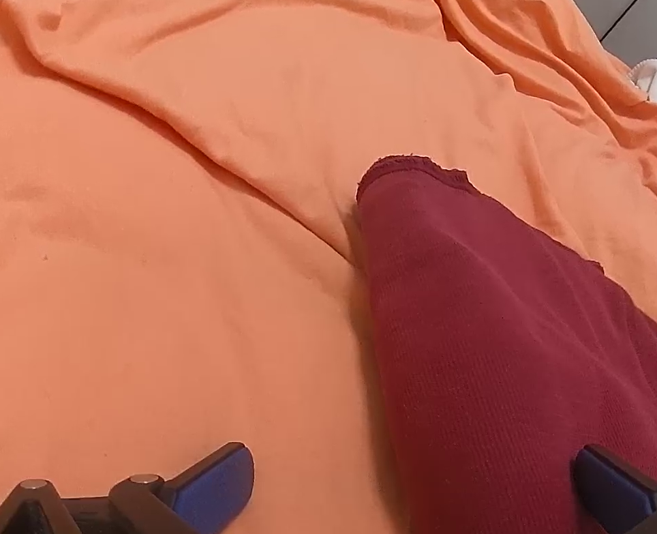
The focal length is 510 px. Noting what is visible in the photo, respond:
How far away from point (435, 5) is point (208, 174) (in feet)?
1.75

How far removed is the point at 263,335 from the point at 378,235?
0.07 meters

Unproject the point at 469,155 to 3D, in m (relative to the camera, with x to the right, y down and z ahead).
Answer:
(0.106, -0.087, 0.376)

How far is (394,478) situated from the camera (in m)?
0.17

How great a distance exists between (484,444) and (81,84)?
265mm

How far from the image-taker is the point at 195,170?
0.781 feet

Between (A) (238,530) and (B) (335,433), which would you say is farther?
(B) (335,433)

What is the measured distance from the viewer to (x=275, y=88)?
0.32 meters

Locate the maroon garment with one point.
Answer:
(496, 352)

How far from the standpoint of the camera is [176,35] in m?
0.32

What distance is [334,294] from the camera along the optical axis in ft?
0.72

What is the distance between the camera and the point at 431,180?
0.766 feet

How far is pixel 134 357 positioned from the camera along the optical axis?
0.528ft

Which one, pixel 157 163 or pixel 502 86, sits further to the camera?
pixel 502 86

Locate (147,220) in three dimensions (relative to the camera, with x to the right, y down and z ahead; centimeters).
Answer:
(-7.7, -2.1, 20.6)

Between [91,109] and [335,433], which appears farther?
[91,109]

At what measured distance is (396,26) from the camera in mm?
552

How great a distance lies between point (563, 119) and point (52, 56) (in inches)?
22.59
